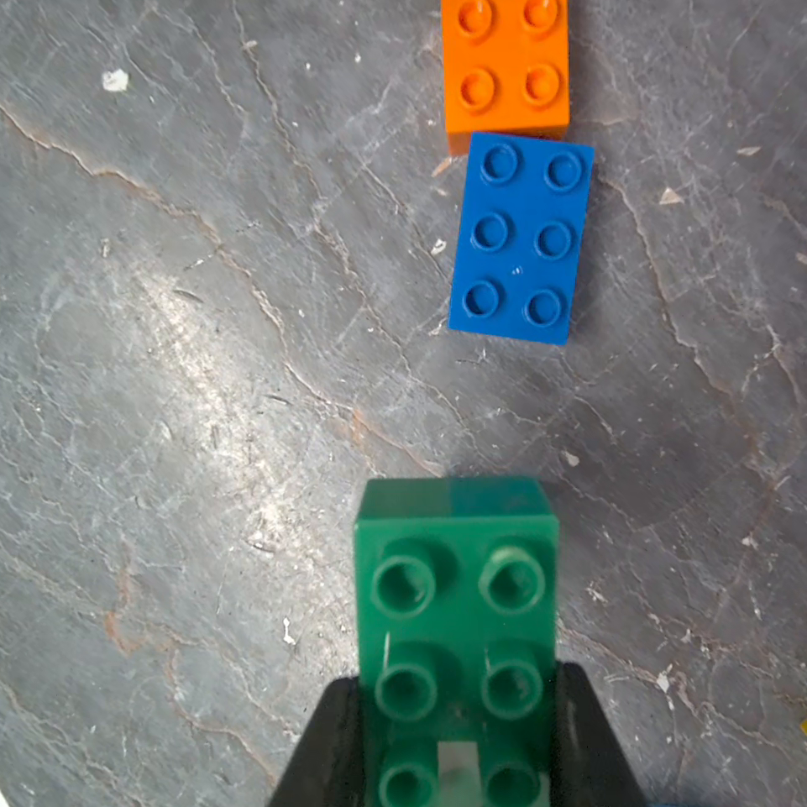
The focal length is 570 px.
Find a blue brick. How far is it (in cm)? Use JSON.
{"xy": [526, 196], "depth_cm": 14.6}
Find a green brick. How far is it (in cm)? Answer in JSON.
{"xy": [453, 539], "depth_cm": 8.6}
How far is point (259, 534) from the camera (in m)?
0.18
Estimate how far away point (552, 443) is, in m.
0.17
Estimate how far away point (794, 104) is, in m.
0.16
